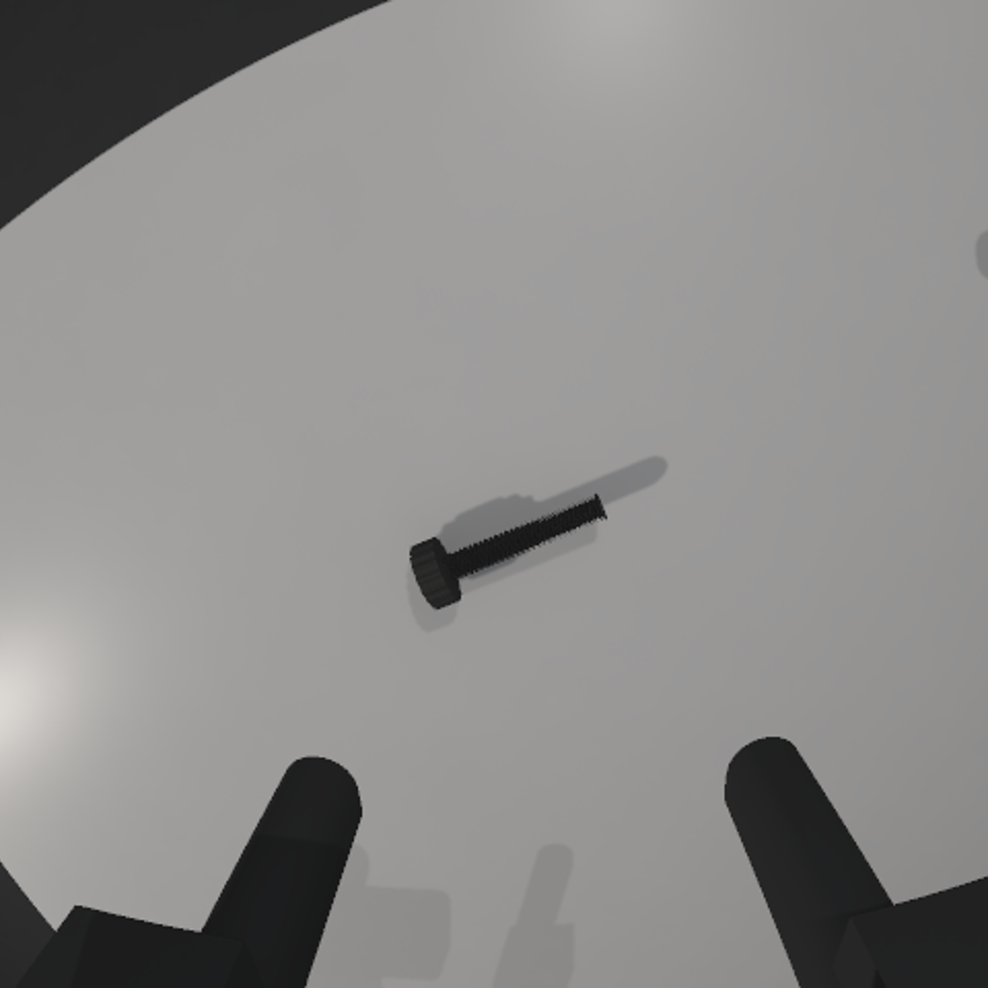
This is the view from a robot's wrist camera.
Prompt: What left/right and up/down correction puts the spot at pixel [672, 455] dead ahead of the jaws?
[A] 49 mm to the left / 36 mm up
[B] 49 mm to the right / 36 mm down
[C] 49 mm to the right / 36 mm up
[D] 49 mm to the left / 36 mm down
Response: C

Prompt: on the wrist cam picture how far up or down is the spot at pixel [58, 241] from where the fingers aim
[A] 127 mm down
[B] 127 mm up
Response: B

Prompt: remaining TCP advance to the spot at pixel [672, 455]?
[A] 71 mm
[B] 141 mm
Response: B

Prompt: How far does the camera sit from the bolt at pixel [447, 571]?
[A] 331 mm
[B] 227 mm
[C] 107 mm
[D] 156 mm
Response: B

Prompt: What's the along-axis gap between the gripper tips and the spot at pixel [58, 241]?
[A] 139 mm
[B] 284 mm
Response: A

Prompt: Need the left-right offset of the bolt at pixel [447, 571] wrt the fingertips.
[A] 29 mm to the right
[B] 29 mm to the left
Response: B

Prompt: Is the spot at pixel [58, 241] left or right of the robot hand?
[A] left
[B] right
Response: A

